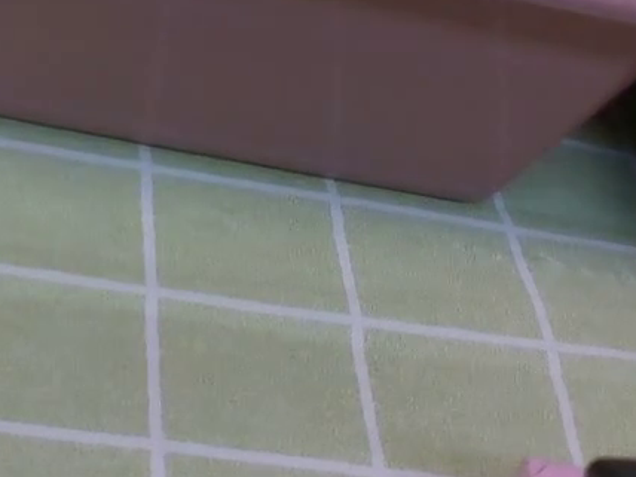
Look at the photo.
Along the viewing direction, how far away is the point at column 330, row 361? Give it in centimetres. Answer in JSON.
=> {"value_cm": 29.2}
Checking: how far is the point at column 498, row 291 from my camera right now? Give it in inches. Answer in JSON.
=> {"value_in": 12.9}
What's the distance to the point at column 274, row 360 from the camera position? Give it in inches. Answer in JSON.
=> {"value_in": 11.3}
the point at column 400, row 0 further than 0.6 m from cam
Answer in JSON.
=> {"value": false}
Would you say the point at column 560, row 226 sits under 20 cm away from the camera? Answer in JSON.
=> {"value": false}
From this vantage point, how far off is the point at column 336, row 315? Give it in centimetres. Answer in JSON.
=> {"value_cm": 30.2}
